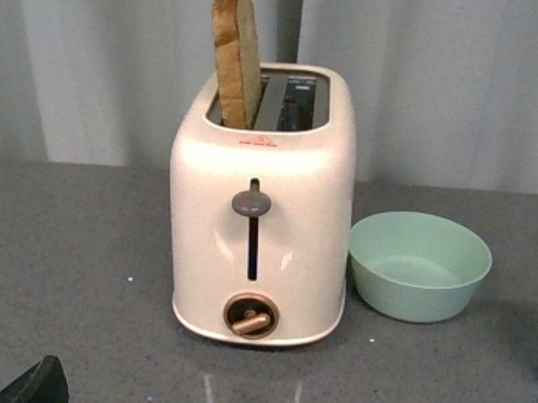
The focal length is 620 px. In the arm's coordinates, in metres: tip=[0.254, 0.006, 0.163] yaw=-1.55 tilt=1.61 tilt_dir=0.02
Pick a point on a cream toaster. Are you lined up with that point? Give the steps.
Cream toaster: at (260, 196)
Where the gripper would land if it went straight down: below the image
Gap right in the image ≈ 0.001 m
Gap up in the image ≈ 0.269 m
Image right, in the arm's axes = (cos(yaw), sin(yaw)) = (cos(-1.55), sin(-1.55)) = (0.021, -1.000)
Image up, in the arm's axes = (-sin(yaw), cos(yaw)) = (1.000, 0.021)
Move = gap right × image right + gap up × image up = 0.001 × (0.021, -1.000) + 0.269 × (1.000, 0.021) = (0.269, 0.005) m
Goal = tip + move = (0.254, 0.006) + (0.269, 0.005) = (0.523, 0.011) m
Length of the move = √(0.269² + 0.005²) = 0.269 m
Lined up (within 0.02 m)? 0.269 ≥ 0.02, so no
